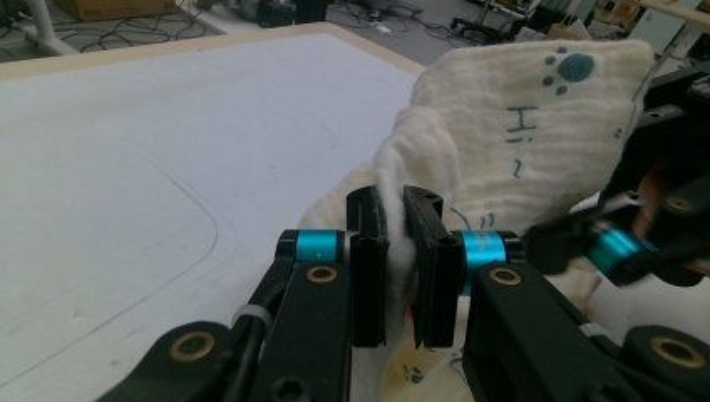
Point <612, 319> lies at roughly 22.3cm from the camera.
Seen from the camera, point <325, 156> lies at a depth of 28.4cm.
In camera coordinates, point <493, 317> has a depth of 6.1cm.
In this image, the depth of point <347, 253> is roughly 8.1cm.
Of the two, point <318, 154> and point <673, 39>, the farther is point <673, 39>.
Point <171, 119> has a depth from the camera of 27.8cm.
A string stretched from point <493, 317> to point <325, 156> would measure 23.4cm.
